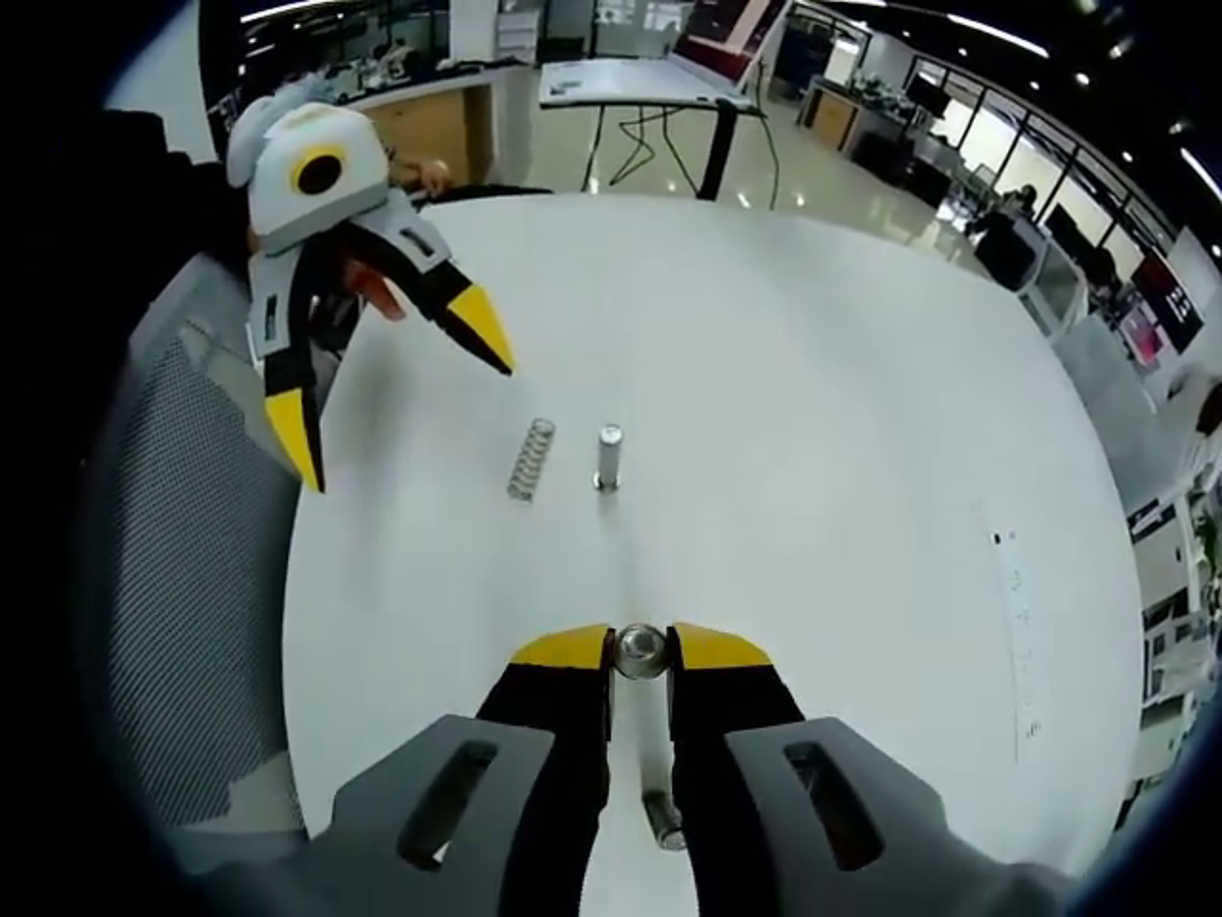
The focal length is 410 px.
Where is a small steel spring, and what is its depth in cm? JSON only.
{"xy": [527, 469], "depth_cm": 24.7}
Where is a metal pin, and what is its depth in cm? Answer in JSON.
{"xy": [608, 438], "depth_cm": 20.3}
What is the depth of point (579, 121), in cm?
245.6
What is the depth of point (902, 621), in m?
0.22
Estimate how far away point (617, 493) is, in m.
0.25
